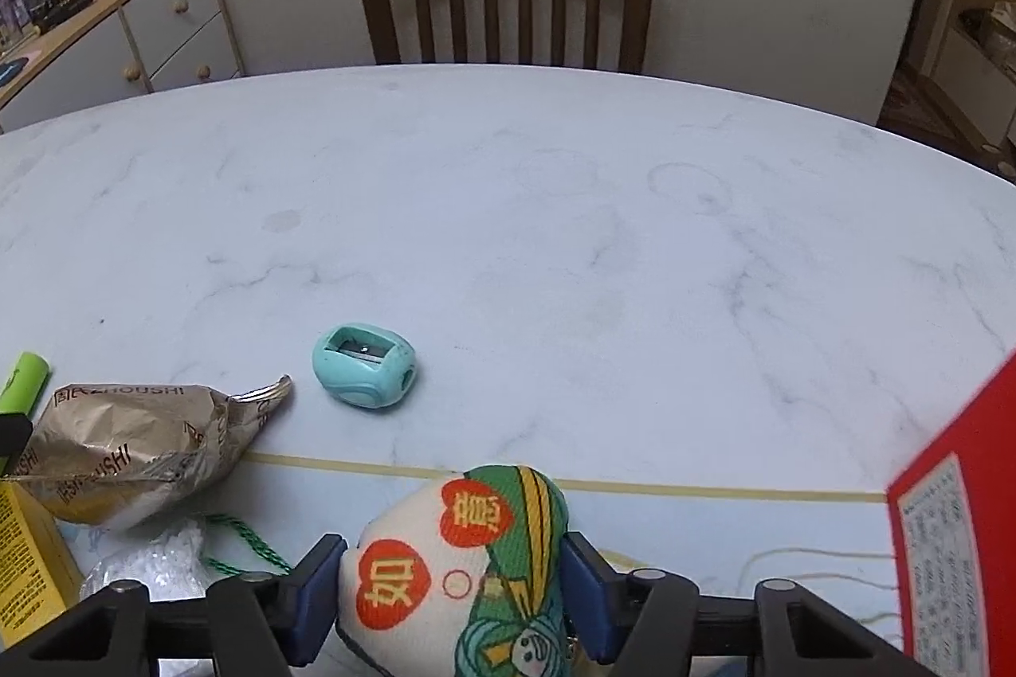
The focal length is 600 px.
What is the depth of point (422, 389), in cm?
22.5
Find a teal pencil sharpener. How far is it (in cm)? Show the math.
Pixel: (362, 365)
Opposite edges: (313, 349), (413, 381)
Apparent span = √((413 − 313)² + (381 − 349)²) = 105 px
Actual span ≈ 3.8 cm
Distance = focal length × actual span / apparent span = 600 × 3.8 / 105 = 21.7 cm
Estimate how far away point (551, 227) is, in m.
0.268
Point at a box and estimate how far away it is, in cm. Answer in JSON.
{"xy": [25, 569], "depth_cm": 16.1}
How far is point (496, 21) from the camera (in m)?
0.817
